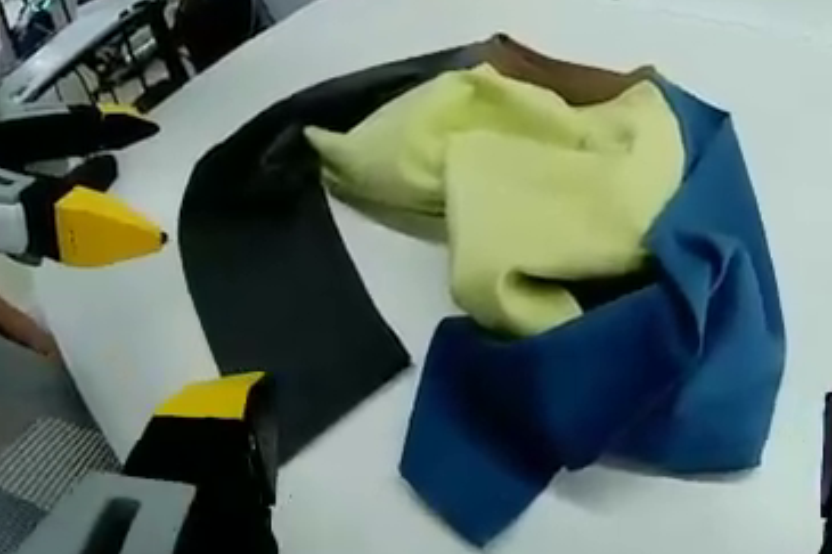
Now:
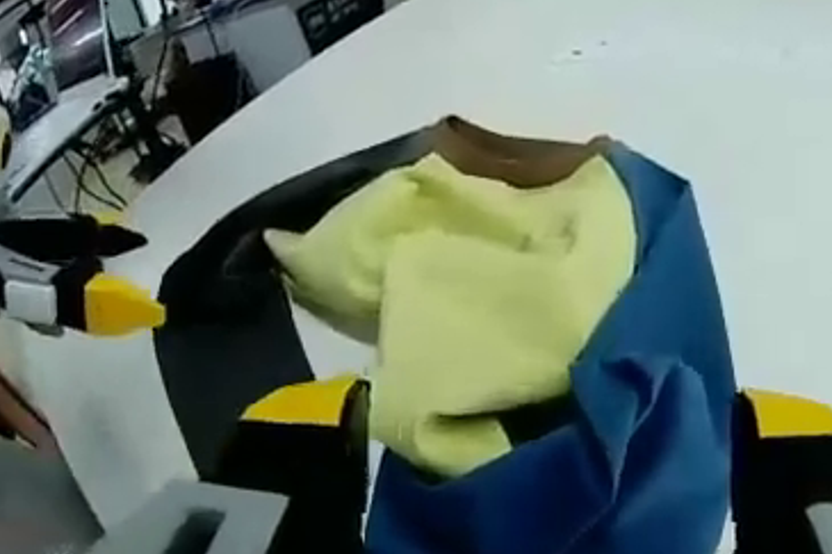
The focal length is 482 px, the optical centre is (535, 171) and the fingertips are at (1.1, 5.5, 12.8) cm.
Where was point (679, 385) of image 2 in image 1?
[739, 273]
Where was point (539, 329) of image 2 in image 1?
[601, 216]
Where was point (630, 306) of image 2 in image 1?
[689, 200]
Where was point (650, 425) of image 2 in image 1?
[719, 298]
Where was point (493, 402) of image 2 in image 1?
[565, 270]
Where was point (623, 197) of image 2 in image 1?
[671, 116]
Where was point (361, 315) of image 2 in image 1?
[414, 206]
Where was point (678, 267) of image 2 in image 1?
[726, 177]
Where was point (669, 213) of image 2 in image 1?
[712, 136]
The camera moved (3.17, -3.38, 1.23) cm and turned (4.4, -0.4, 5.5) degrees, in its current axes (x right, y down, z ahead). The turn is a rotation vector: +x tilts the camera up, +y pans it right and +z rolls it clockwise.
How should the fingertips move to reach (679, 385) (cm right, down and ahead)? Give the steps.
Same point in image 1: (739, 273)
Lens distortion: too large to triangulate
Depth ≈ 15.3 cm
Right of the camera ≈ 5.1 cm
Down from the camera ≈ 7.6 cm
Offset = (right, down, depth) − fingertips = (5.1, 7.6, 15.3) − (1.1, 5.5, 12.8) = (4.0, 2.1, 2.5) cm
Between the fingers? no
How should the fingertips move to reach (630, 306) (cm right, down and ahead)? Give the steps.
Same point in image 1: (689, 200)
Lens distortion: small
Corrected for the turn = (689, 200) rotated by (-4.4, 0.4, -5.5) degrees = (698, 222)
Shift in y = 222 − 306 = -84 px
Pixels from centre = 222 − 171 = 51 px
Depth = (focal length × move down − pixels from centre × move ahead) / shift = (482 × (-3.38) − 51 × 1.23) / (-84) = (-1629.16 − 62.73) / (-84) = -1691.89 / (-84) = 20.1 cm
Right of the camera ≈ 4.1 cm
Down from the camera ≈ 5.9 cm
Offset = (right, down, depth) − fingertips = (4.1, 5.9, 20.1) − (1.1, 5.5, 12.8) = (3.0, 0.4, 7.3) cm
Between the fingers? no
